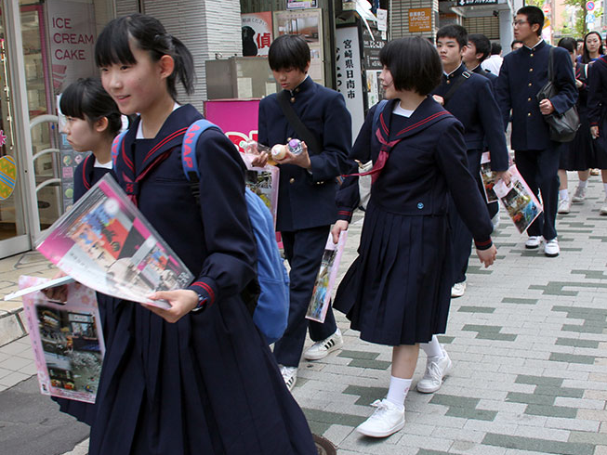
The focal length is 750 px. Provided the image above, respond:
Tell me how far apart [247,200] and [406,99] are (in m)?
1.50

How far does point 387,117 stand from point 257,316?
160 centimetres

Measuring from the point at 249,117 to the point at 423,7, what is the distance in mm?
10797

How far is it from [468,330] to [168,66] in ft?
11.1

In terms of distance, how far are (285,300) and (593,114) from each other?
710cm

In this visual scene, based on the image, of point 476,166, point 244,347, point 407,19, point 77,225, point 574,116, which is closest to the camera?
point 77,225

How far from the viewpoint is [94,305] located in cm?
244

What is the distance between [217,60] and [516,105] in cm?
291

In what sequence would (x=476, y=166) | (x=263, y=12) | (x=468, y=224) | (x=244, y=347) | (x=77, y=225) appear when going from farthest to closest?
(x=263, y=12) > (x=476, y=166) > (x=468, y=224) > (x=244, y=347) > (x=77, y=225)

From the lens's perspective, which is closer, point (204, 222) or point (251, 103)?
point (204, 222)

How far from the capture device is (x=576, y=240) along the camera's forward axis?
7366mm

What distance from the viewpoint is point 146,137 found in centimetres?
221

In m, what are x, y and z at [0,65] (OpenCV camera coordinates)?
(-2.67, -1.43, 6.64)

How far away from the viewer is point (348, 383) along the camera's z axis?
424cm

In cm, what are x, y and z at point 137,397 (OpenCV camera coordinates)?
(-47, 48, 216)

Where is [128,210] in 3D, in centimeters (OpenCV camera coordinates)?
(-43, -4, 187)

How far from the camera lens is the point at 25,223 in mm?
6835

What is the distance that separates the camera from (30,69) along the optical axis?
6.94 m

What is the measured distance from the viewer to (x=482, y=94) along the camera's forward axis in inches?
209

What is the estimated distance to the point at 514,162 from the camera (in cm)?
688

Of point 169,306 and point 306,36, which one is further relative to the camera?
point 306,36

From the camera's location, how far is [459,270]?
5.49 metres
